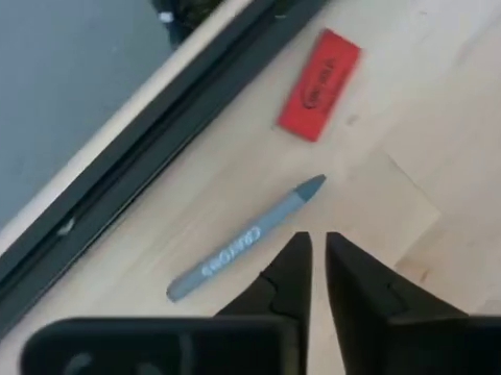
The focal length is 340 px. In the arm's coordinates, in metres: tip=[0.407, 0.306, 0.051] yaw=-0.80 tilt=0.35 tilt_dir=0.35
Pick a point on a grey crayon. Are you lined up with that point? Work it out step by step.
Grey crayon: at (246, 239)
Spot straight below the gripper: (295, 228)
Offset right in the picture ~ -0.023 m
Offset up in the picture ~ -0.005 m
Picture right, in the arm's axes = (cos(yaw), sin(yaw)) = (cos(-0.80), sin(-0.80)) = (0.697, -0.717)
Picture up, in the arm's axes = (-sin(yaw), cos(yaw)) = (0.717, 0.697)
Move = offset right * picture right + offset up * picture up = -0.023 * (0.697, -0.717) + (-0.005) * (0.717, 0.697) = (-0.020, 0.013) m
Goal = tip + move = (0.407, 0.306) + (-0.020, 0.013) = (0.387, 0.319) m
Length of the move = sqrt((-0.020)**2 + 0.013**2) = 0.024 m
Lined up (within 0.02 m)? 0.024 >= 0.02, so no
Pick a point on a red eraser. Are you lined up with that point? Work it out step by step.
Red eraser: at (318, 84)
Spot straight below the gripper: (295, 228)
Offset right in the picture ~ 0.010 m
Offset up in the picture ~ 0.064 m
Picture right, in the arm's axes = (cos(yaw), sin(yaw)) = (cos(-0.80), sin(-0.80)) = (0.697, -0.717)
Picture up, in the arm's axes = (-sin(yaw), cos(yaw)) = (0.717, 0.697)
Move = offset right * picture right + offset up * picture up = 0.010 * (0.697, -0.717) + 0.064 * (0.717, 0.697) = (0.053, 0.037) m
Goal = tip + move = (0.407, 0.306) + (0.053, 0.037) = (0.460, 0.343) m
Length of the move = sqrt(0.053**2 + 0.037**2) = 0.065 m
Lined up (within 0.02 m)? 0.065 >= 0.02, so no
